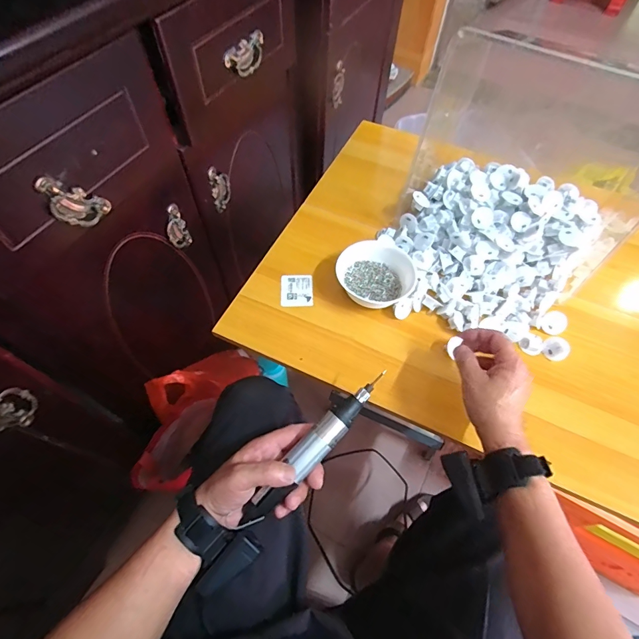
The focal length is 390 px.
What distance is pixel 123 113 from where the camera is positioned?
1.449ft

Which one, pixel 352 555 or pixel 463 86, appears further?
pixel 352 555

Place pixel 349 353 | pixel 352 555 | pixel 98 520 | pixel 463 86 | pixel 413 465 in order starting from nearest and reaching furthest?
pixel 349 353, pixel 463 86, pixel 98 520, pixel 352 555, pixel 413 465

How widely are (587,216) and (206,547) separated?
684 millimetres

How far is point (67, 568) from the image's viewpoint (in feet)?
2.13

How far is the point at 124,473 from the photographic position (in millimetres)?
699

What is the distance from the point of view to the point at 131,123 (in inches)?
17.99

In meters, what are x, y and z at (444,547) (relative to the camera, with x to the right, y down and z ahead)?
(0.151, 0.274, 0.463)

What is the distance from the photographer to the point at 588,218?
1.929ft

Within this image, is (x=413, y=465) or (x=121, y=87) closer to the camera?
(x=121, y=87)

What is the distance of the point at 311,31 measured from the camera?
700mm

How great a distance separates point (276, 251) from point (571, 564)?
53.3cm

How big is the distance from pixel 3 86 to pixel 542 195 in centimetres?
66.4

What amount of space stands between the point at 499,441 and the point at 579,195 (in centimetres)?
43.7

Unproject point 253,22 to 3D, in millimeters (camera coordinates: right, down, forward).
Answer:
(-95, -428, 556)

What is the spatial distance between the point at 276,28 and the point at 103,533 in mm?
912

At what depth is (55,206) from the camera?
1.341 feet

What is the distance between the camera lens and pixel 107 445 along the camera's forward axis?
0.64m

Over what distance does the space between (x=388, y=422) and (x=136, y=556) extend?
63.0cm

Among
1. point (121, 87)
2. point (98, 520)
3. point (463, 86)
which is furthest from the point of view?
point (98, 520)

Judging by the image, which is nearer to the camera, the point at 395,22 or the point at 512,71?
the point at 512,71

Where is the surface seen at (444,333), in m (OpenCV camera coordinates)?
(0.184, 0.020, 0.565)

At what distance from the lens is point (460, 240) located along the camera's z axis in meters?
0.60
